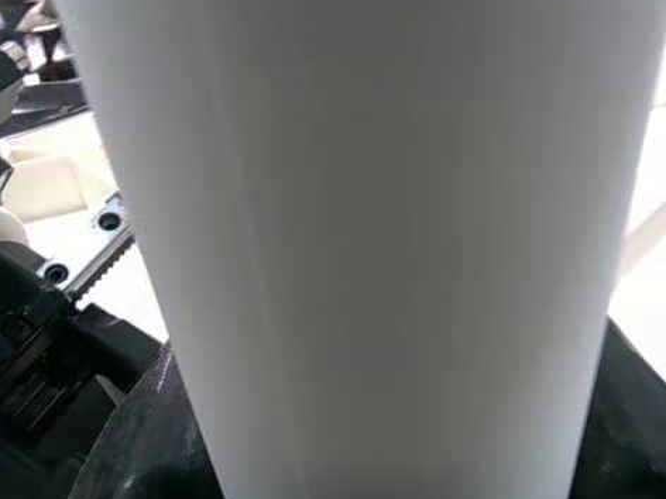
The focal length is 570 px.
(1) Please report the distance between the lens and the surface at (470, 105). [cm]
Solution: Looks like 3.9 cm.
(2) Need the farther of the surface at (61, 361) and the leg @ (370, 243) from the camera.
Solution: Probably the surface at (61, 361).
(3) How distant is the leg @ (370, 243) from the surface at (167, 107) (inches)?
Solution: Around 0.7 in, point to point.
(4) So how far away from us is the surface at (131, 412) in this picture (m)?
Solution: I'd estimate 0.065 m.
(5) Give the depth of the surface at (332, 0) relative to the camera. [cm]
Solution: The camera is 3.5 cm from the surface at (332, 0).
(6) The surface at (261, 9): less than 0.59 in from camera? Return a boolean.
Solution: False
